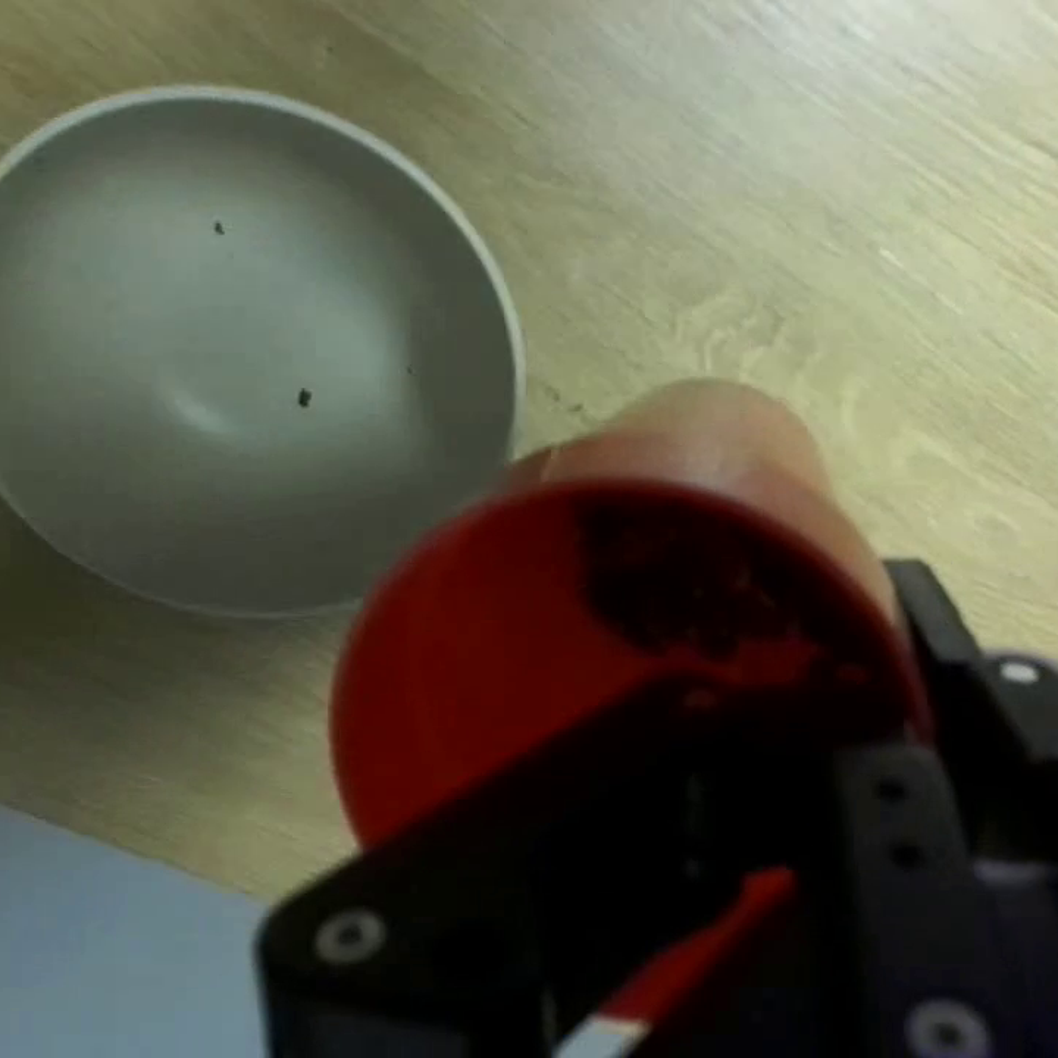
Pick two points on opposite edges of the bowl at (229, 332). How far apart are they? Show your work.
Real size ≈ 15.1 cm
Edges: (16, 510), (427, 174)
Size in pixels = √((427 - 16)² + (510 - 174)²) = 531 px
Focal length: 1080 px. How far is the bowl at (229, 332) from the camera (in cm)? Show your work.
Distance = focal length · real size / size in pixels = 1080 · 15.1 / 531 = 30.7 cm
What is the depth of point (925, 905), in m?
0.081
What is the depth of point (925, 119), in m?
0.350
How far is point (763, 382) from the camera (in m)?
0.381
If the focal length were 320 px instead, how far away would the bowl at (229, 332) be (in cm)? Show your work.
Distance = focal length · real size / size in pixels = 320 · 15.1 / 531 = 9.1 cm
